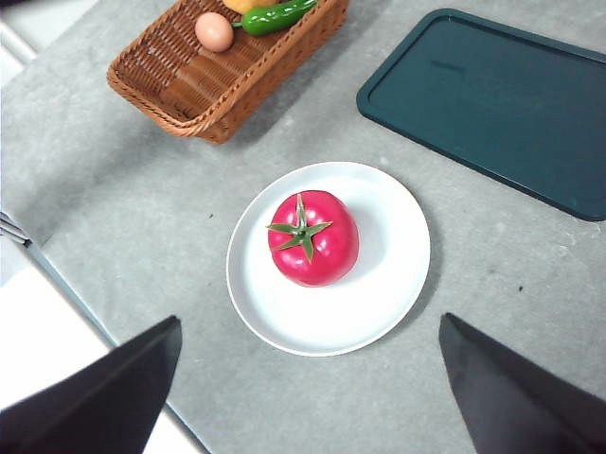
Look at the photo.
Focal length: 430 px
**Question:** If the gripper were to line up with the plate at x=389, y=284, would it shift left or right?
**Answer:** right

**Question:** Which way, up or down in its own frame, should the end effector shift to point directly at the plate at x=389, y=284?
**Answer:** down

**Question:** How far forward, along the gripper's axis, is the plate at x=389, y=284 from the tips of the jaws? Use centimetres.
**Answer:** 21.7 cm

